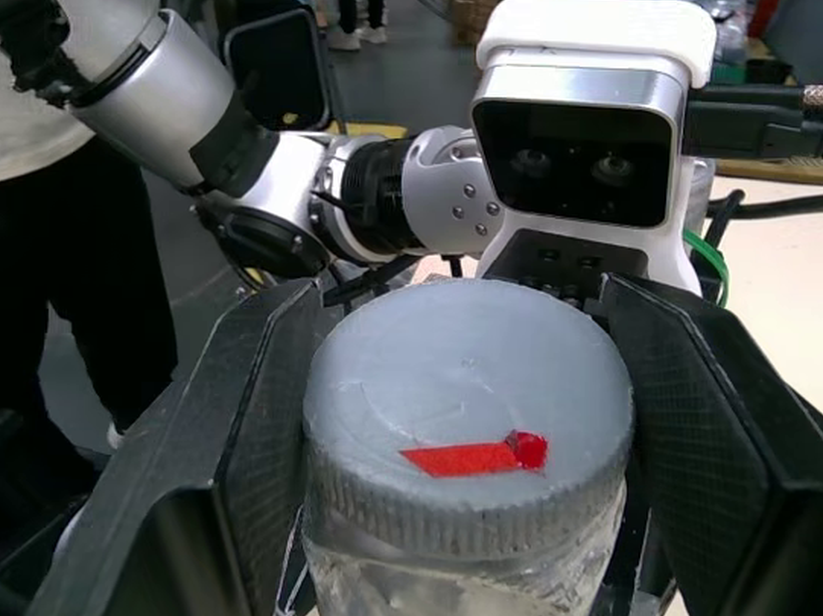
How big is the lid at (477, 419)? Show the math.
True span ~ 4.4 cm
Edges: (305, 419), (632, 419)
Span in pixels = 632 - 305 = 327 px
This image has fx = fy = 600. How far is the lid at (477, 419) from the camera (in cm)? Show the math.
Distance from the camera = focal length * true span / span in pixels = 600 * 4.4 / 327 = 8.1 cm
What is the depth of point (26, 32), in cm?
22.7
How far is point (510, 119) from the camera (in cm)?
12.7
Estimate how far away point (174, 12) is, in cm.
26.4
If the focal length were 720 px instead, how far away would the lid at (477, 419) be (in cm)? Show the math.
Distance from the camera = focal length * true span / span in pixels = 720 * 4.4 / 327 = 9.7 cm
